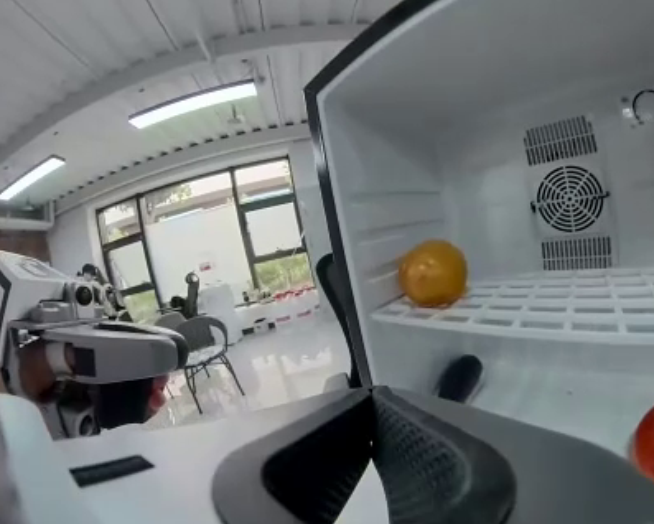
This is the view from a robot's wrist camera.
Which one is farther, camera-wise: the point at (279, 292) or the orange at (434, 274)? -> the point at (279, 292)
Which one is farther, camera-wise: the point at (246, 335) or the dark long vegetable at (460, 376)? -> the point at (246, 335)
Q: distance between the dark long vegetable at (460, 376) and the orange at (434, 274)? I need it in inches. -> 7.8 in
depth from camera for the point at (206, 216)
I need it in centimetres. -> 368.6 cm
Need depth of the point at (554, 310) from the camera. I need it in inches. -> 5.4 in
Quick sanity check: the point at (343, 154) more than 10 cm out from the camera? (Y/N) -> Y
